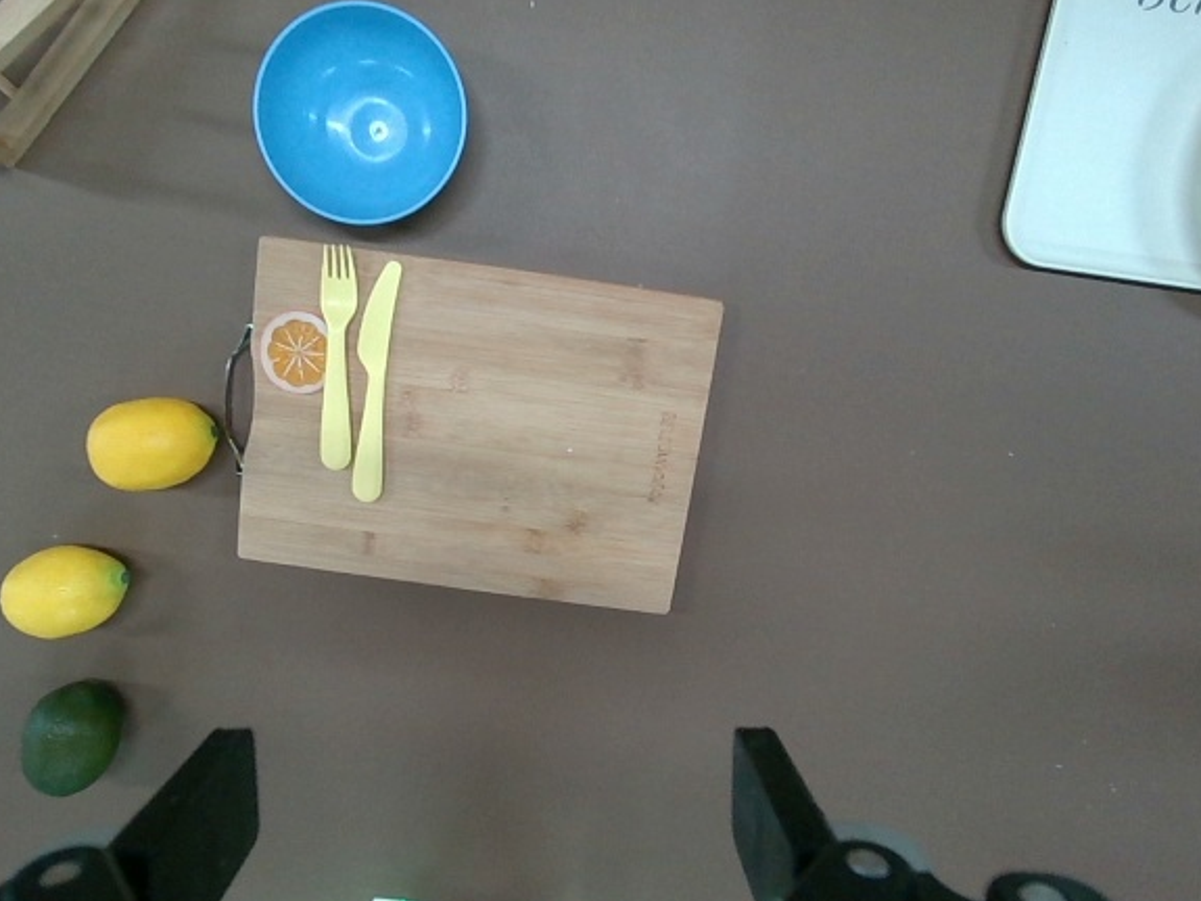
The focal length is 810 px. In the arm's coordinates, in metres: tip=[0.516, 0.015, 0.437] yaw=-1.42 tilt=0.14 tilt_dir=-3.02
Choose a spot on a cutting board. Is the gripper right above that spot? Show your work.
Cutting board: at (548, 398)
Where the gripper would land: (535, 392)
Error right in the picture ≈ 0.010 m
Error up in the picture ≈ -0.003 m
Picture right, in the arm's axes = (cos(yaw), sin(yaw)) = (cos(-1.42), sin(-1.42)) = (0.150, -0.989)
Picture up, in the arm's axes = (-sin(yaw), cos(yaw)) = (0.989, 0.150)
Move = error right * picture right + error up * picture up = 0.010 * (0.150, -0.989) + (-0.003) * (0.989, 0.150) = (-0.001, -0.010) m
Target = tip + move = (0.516, 0.015) + (-0.001, -0.010) = (0.515, 0.005) m
Distance to move = sqrt((-0.001)^2 + (-0.010)^2) = 0.010 m
Lined up (within 0.02 m)? 0.010 < 0.02, so yes
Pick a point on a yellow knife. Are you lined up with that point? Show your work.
Yellow knife: at (377, 327)
Where the gripper would land: (535, 392)
Error right in the picture ≈ -0.111 m
Error up in the picture ≈ 0.050 m
Picture right, in the arm's axes = (cos(yaw), sin(yaw)) = (cos(-1.42), sin(-1.42)) = (0.150, -0.989)
Picture up, in the arm's axes = (-sin(yaw), cos(yaw)) = (0.989, 0.150)
Move = error right * picture right + error up * picture up = -0.111 * (0.150, -0.989) + 0.050 * (0.989, 0.150) = (0.033, 0.117) m
Target = tip + move = (0.516, 0.015) + (0.033, 0.117) = (0.549, 0.132) m
Distance to move = sqrt(0.033^2 + 0.117^2) = 0.122 m
Lined up (within 0.02 m)? 0.122 >= 0.02, so no
